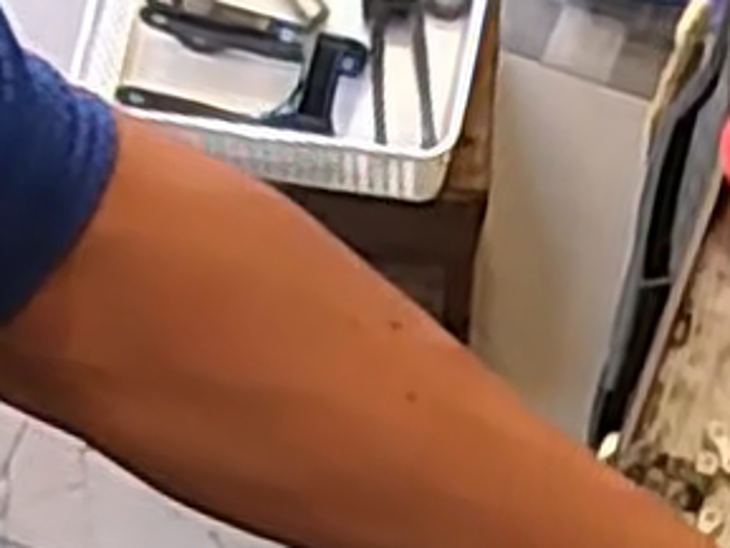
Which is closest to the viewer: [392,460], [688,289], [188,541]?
[392,460]

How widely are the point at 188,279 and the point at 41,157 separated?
54 mm

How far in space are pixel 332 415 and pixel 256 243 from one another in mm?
48

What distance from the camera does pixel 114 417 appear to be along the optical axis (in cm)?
44.9

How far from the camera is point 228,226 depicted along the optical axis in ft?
1.441

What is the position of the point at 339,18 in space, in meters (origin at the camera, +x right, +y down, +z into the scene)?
(-0.017, -0.173, 1.181)

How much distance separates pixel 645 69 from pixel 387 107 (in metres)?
0.553

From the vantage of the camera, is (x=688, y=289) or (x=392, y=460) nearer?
(x=392, y=460)

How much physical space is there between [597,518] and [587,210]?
3.972 ft

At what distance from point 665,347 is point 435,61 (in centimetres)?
57.3

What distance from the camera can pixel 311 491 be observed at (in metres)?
0.453

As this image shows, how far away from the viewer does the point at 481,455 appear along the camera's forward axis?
45.2 cm

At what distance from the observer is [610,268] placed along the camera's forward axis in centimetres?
164.0

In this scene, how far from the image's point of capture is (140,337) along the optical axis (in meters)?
0.439

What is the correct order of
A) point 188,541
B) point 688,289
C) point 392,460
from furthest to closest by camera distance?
point 188,541 → point 688,289 → point 392,460

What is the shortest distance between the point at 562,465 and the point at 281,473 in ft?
0.242

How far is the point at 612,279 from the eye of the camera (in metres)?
1.640

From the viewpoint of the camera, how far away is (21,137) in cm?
39.8

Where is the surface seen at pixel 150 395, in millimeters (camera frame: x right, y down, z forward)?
(-55, 31, 445)

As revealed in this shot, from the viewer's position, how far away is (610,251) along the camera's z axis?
1636mm

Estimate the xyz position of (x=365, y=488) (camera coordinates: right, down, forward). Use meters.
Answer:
(0.000, 0.056, 0.452)
